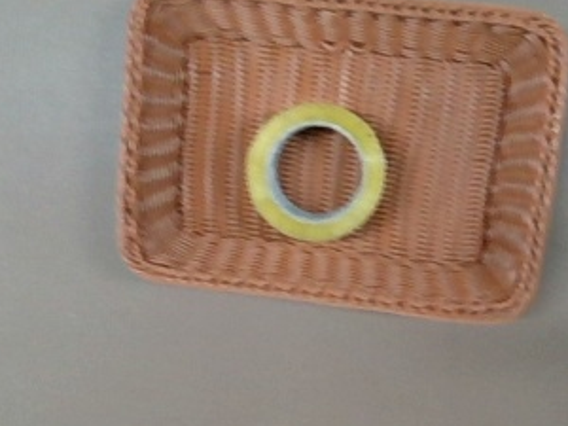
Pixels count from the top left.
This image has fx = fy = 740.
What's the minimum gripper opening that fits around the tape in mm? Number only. 112
